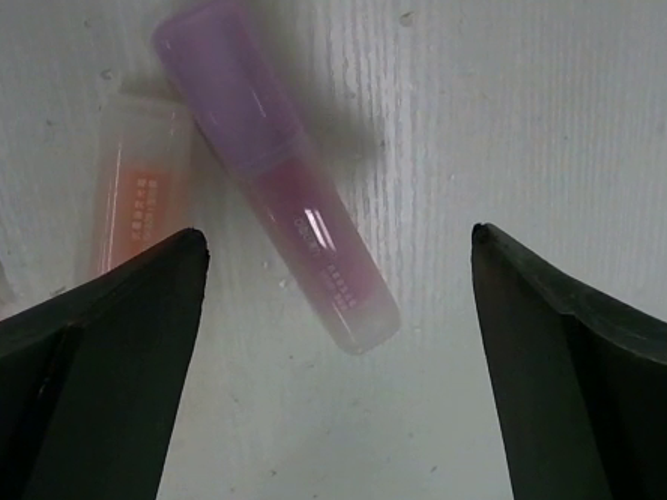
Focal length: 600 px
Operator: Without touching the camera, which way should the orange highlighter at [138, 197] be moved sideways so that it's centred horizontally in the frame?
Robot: right
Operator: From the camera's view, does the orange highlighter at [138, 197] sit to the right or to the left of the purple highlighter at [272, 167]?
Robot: left
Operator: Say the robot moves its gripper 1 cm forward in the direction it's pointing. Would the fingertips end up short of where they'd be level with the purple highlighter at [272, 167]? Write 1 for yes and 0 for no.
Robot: 1
